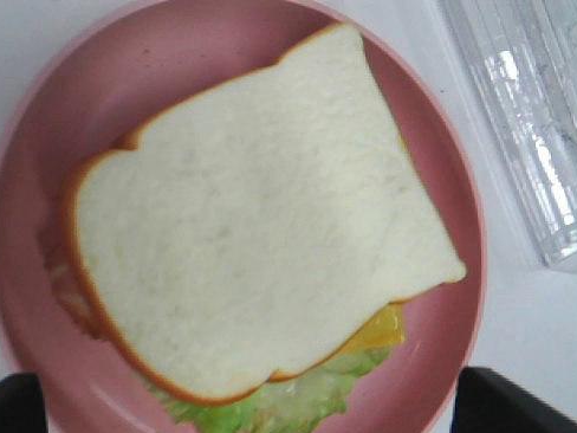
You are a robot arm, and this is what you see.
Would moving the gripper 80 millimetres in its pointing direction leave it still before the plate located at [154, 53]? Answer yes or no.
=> Yes
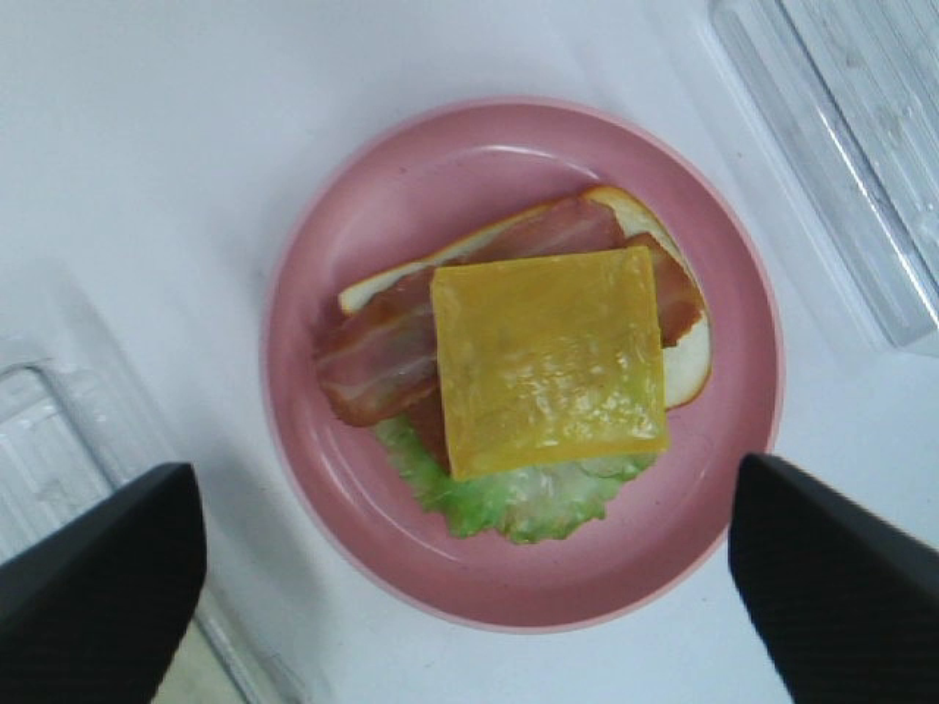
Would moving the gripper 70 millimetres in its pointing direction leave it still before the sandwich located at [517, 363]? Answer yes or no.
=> Yes
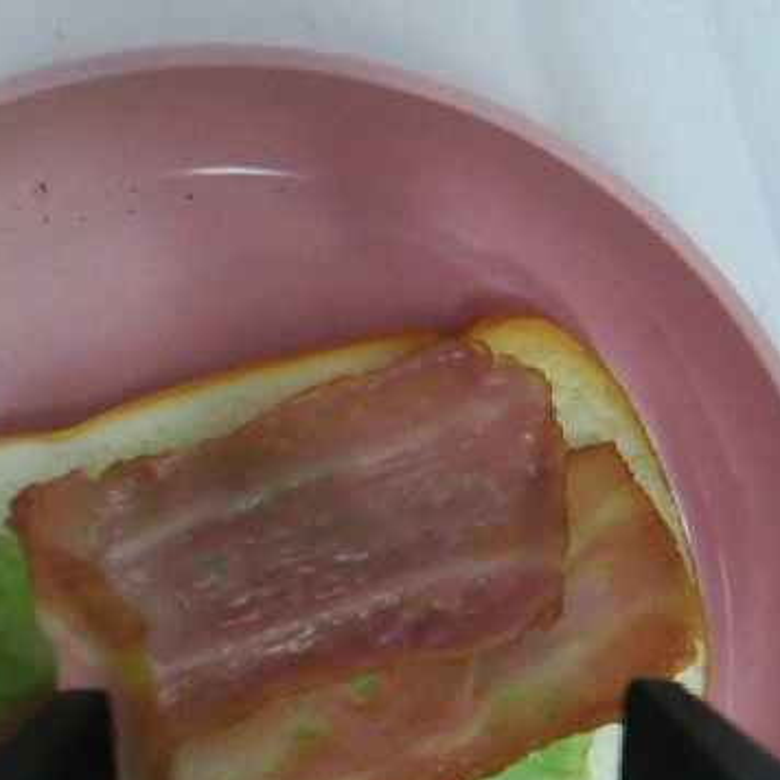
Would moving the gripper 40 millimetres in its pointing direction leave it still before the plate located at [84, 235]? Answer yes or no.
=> Yes
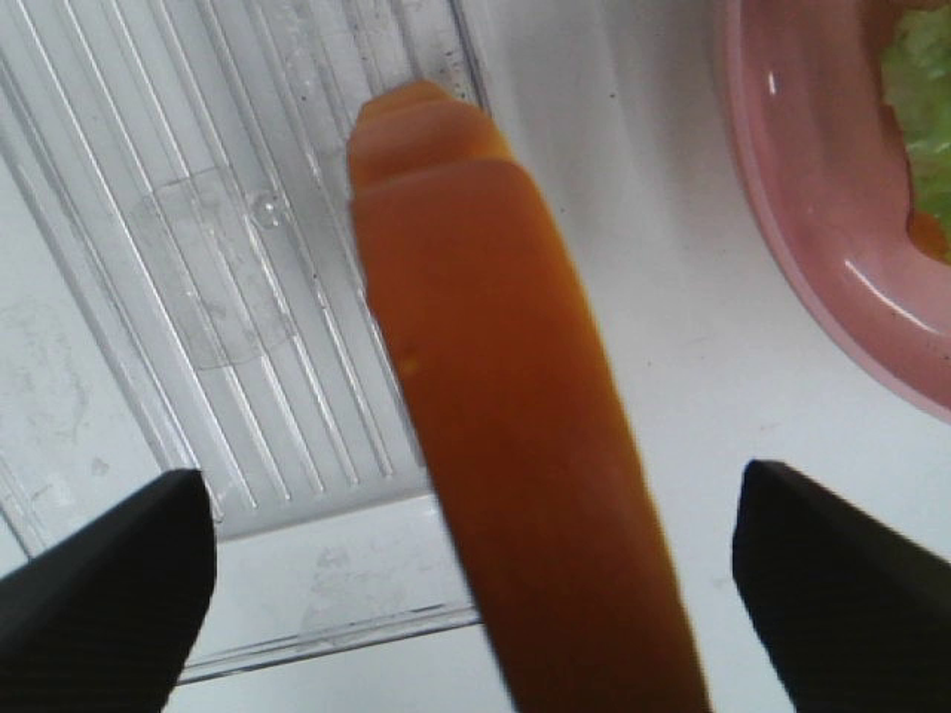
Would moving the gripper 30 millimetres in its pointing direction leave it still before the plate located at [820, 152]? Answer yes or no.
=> Yes
